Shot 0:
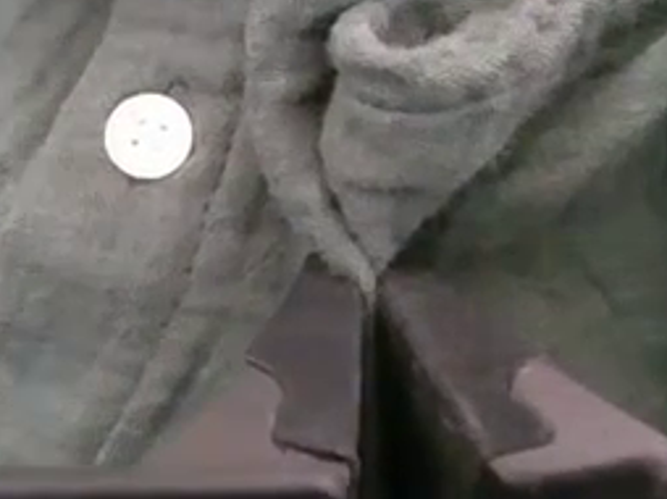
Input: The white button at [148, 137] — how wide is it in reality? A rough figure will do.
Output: 12 mm
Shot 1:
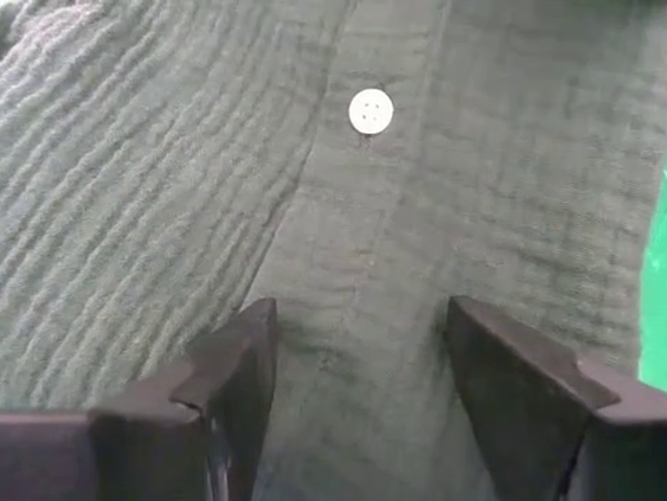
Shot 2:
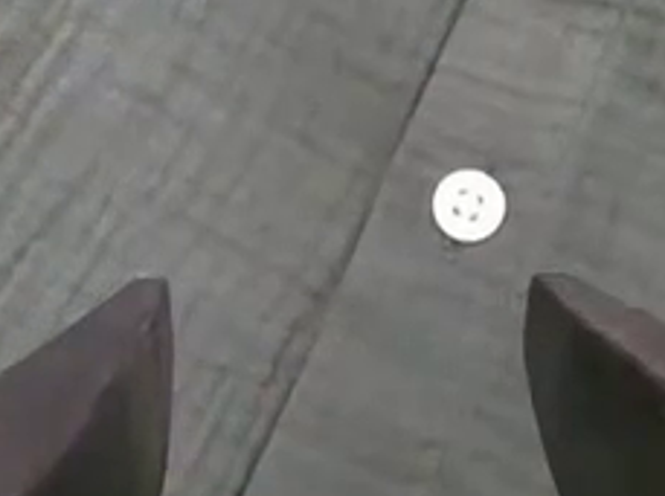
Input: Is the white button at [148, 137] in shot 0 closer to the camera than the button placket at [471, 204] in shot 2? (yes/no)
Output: yes
